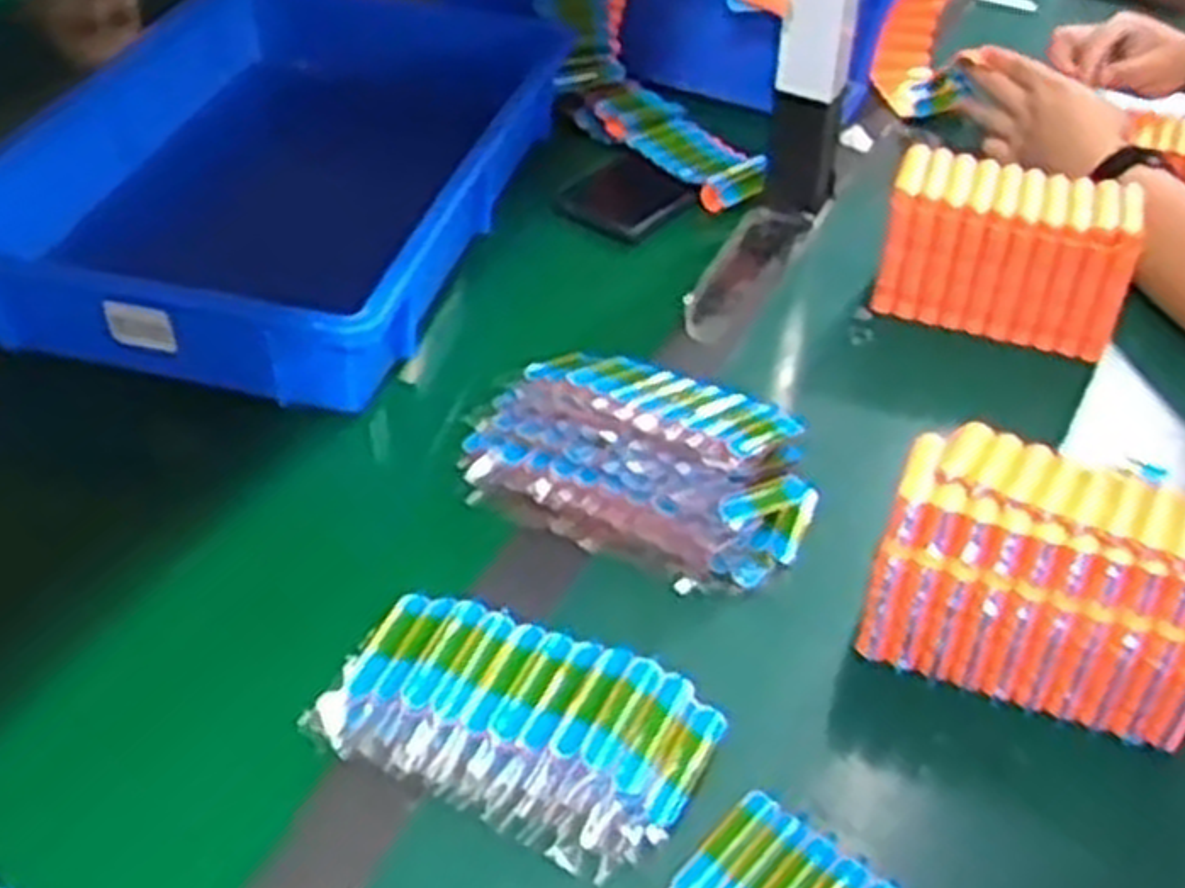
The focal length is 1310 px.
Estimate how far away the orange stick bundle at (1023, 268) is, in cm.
87.4
